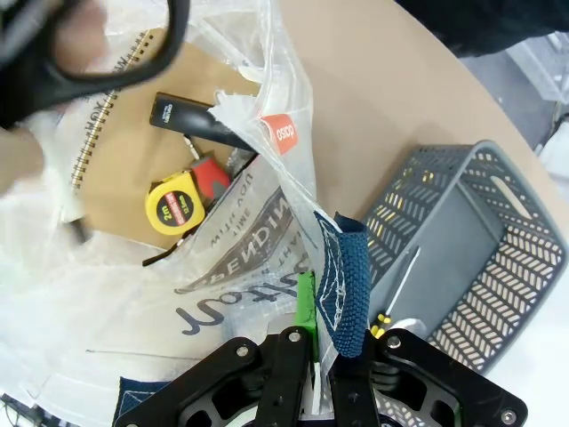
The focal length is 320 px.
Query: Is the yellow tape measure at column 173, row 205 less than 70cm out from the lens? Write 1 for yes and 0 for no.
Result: 1
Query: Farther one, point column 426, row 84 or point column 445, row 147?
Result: point column 426, row 84
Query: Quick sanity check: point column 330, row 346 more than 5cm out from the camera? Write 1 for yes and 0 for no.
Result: 1
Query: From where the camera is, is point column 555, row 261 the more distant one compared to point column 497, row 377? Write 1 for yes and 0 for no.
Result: 0
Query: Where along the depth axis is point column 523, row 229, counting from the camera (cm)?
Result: about 35.8cm
